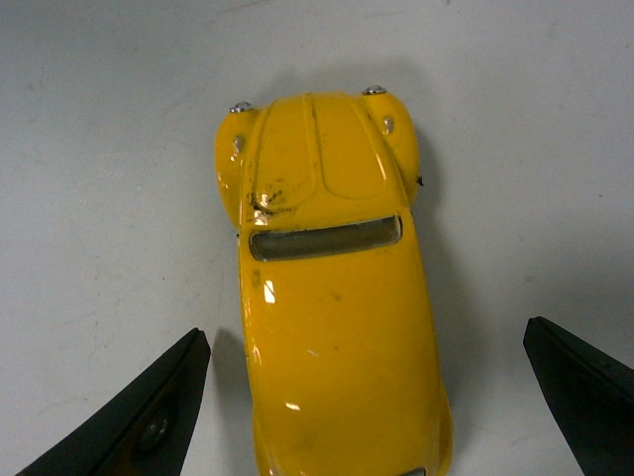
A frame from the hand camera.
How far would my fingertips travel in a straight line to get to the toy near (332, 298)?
0.02 m
